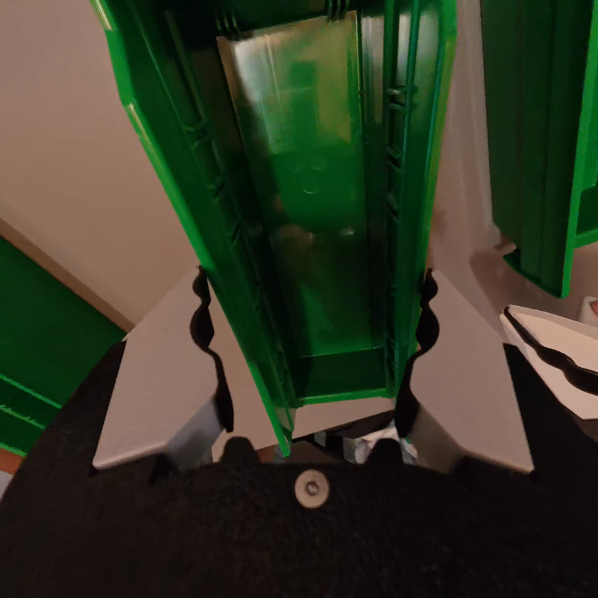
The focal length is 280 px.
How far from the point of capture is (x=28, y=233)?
0.854ft

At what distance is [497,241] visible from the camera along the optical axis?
0.830 feet

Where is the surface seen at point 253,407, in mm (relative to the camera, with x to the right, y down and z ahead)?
(-64, 157, 419)

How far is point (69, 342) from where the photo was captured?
0.271 metres

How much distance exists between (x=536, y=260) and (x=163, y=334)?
22.9 cm

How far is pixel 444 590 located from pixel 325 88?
188 millimetres

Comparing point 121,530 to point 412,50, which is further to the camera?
point 412,50

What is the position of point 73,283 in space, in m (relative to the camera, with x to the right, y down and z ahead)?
(-0.221, -0.015, 0.292)

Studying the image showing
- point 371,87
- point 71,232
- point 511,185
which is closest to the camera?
point 371,87

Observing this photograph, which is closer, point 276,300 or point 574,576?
point 574,576

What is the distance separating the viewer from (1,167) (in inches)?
8.95

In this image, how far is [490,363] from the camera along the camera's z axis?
3.03 inches

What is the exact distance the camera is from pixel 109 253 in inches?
10.67

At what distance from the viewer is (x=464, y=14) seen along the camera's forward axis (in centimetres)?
16.4

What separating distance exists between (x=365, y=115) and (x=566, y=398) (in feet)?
0.733

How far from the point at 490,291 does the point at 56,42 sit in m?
0.396

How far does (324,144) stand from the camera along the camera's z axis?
0.539 ft

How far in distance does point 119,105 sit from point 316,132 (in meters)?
0.144

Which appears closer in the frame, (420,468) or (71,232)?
(420,468)

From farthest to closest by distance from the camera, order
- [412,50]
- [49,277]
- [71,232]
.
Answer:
[49,277] → [71,232] → [412,50]

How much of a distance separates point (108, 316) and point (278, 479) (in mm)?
333

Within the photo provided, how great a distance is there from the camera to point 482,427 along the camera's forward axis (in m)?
0.062

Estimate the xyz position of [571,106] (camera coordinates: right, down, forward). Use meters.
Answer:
(0.119, -0.083, 0.115)
